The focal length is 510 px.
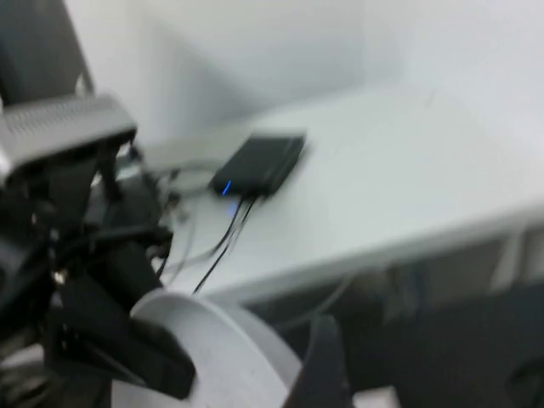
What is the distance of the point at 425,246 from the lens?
77.1 cm

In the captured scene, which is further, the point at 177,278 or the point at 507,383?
the point at 177,278

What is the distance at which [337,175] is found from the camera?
951mm

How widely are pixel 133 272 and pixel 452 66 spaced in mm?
946

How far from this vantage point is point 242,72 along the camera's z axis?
135.0cm

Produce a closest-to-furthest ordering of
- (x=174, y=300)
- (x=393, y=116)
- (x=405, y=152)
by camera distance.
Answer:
(x=174, y=300) < (x=405, y=152) < (x=393, y=116)

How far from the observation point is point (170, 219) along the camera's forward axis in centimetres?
94.0

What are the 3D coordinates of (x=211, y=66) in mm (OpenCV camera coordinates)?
(-152, -380, 1325)

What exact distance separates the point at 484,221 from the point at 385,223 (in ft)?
0.466

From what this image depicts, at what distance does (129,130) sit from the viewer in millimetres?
293

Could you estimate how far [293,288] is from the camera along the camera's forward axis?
2.506 feet

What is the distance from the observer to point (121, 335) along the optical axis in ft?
0.792

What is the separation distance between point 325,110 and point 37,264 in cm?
104.0

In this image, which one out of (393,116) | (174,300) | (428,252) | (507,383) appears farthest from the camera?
(393,116)

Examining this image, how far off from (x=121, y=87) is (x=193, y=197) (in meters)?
0.478

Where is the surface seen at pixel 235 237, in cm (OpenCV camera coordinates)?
(-5.6, 3.7, 83.5)

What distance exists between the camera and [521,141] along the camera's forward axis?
2.980 ft

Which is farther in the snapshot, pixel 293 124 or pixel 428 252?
pixel 293 124

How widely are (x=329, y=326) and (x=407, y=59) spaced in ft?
3.913

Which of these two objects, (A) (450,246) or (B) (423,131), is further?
(B) (423,131)

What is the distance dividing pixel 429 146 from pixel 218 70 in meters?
0.616

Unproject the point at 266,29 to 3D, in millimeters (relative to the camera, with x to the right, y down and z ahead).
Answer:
(-10, -468, 1304)

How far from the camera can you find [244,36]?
130.3 cm
